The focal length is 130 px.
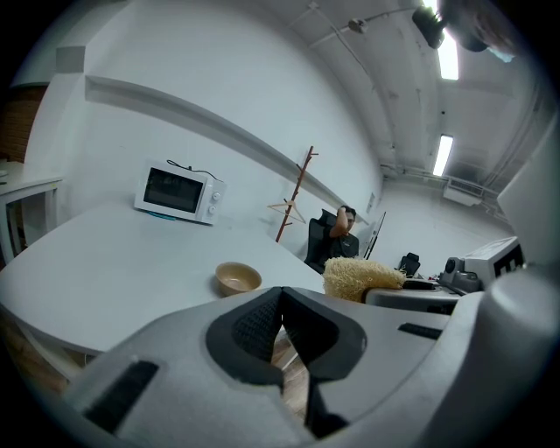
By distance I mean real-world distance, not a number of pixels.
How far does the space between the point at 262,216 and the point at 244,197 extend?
31.8 cm

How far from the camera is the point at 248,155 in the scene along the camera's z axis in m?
1.154

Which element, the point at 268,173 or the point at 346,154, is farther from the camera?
the point at 346,154

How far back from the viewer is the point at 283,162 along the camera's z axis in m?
1.402

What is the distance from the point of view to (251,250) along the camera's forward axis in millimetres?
604

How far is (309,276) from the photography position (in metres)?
0.558

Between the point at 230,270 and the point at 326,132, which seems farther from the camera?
the point at 326,132

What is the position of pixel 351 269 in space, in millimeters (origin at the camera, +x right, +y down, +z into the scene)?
(77, 50, 129)

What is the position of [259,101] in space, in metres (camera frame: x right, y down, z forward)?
(-0.182, -1.056, 0.894)

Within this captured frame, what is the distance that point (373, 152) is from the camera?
2.491m

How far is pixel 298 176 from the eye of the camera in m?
1.602

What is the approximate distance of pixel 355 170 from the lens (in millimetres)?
2167

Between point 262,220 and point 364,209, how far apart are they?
8.921ft

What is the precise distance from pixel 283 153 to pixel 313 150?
45.6 centimetres

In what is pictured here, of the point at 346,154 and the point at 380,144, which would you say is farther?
the point at 380,144

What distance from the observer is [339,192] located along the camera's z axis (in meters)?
2.009

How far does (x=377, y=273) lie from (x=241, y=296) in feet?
0.424

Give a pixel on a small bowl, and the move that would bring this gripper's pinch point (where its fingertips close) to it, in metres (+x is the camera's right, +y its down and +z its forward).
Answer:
[237,278], offset (-0.126, 0.101, 0.229)
